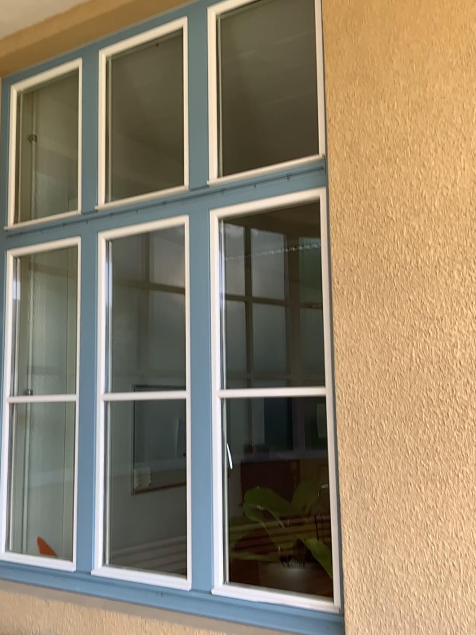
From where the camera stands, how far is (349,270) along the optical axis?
2311 millimetres

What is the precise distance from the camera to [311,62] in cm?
352

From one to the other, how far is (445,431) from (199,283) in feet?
3.80

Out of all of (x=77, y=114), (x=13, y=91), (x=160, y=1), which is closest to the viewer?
(x=160, y=1)

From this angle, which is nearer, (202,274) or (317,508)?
(317,508)

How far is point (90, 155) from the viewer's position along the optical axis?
3.17 metres

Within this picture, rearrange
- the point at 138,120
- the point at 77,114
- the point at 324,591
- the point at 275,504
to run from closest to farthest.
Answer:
the point at 324,591
the point at 275,504
the point at 77,114
the point at 138,120

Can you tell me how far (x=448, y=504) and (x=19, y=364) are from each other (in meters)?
2.43

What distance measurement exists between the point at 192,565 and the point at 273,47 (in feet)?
8.03

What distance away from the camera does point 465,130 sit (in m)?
2.13

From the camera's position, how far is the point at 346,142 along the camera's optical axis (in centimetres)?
234

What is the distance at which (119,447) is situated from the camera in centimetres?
442

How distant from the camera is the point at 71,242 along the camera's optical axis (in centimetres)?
322

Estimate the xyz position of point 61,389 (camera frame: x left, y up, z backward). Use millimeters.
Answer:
(981, -401, -3775)

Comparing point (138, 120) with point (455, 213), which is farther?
point (138, 120)

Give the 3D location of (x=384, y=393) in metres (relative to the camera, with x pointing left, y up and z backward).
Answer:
(-0.47, -0.24, -2.19)

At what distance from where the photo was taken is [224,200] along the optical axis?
2.77 meters

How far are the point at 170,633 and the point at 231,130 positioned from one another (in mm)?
3010

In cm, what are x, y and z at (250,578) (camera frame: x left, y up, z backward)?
(-5, -102, -267)

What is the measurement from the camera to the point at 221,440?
2.73 meters

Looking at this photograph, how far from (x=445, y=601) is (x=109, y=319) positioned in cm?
296

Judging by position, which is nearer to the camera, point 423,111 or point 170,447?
point 423,111

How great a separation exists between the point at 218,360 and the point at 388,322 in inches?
31.5
